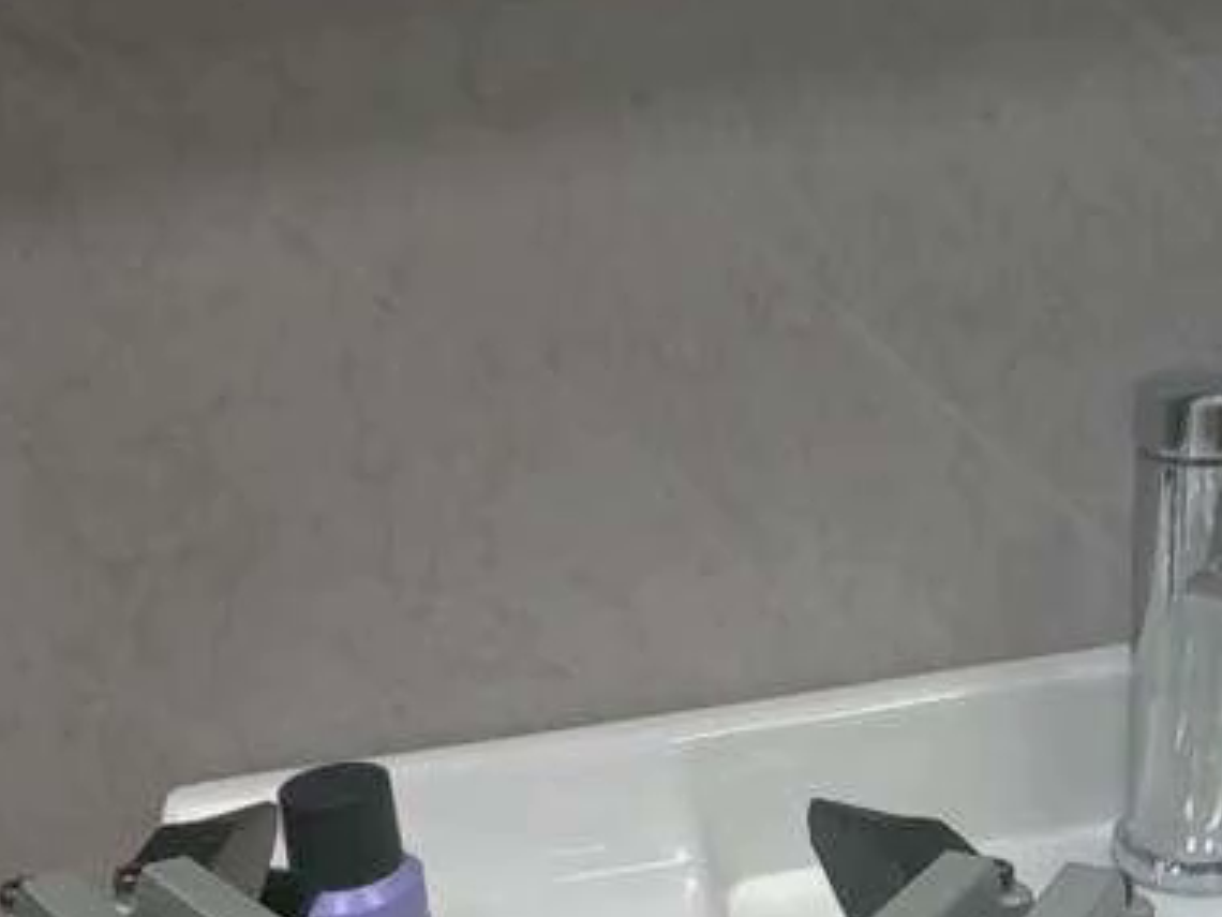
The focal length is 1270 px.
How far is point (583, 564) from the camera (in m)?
0.525
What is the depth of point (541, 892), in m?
0.493
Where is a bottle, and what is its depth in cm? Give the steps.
Position in the image: (358, 854)
Endpoints: (290, 866), (404, 847)
Size in the image = √((404 − 290)² + (866 − 847)²) = 116 px
Actual size ≈ 3.3 cm
Distance = focal length × actual size ÷ size in the image = 1270 × 3.3 ÷ 116 = 36.1 cm
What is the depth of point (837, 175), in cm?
49.4
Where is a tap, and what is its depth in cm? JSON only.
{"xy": [1210, 638], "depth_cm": 44.7}
